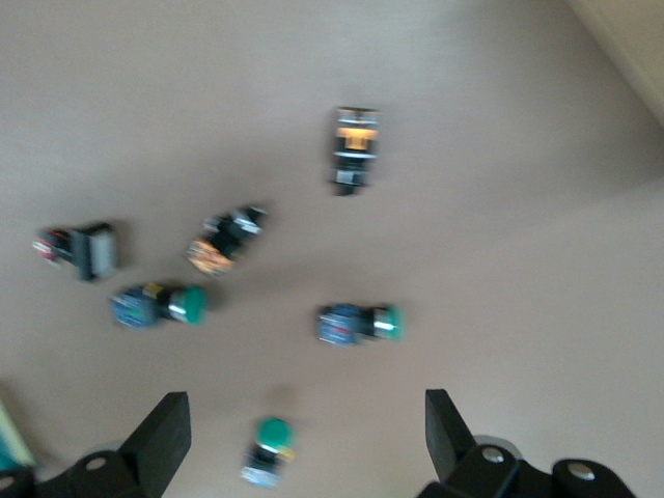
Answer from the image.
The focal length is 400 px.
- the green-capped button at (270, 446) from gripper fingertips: 323 mm
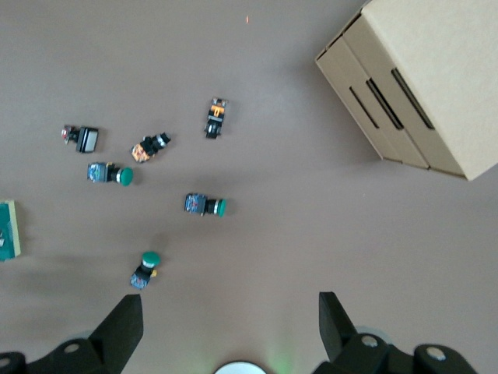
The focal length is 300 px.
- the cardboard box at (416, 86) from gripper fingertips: 323 mm
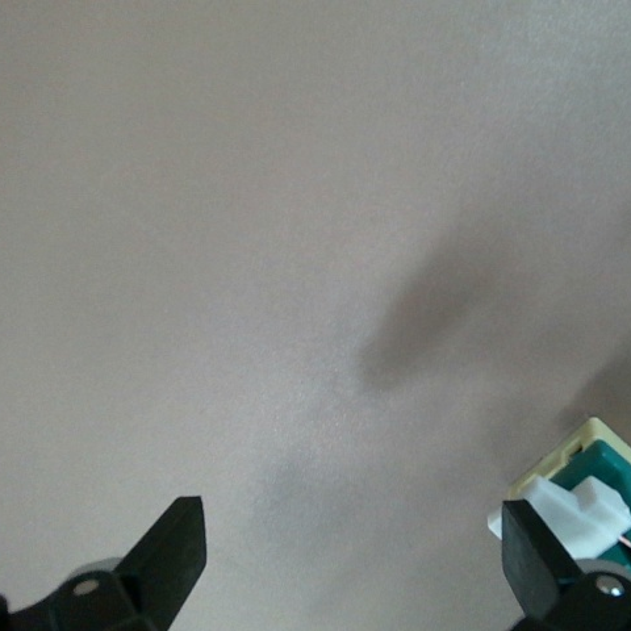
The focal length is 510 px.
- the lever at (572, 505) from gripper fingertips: 67 mm
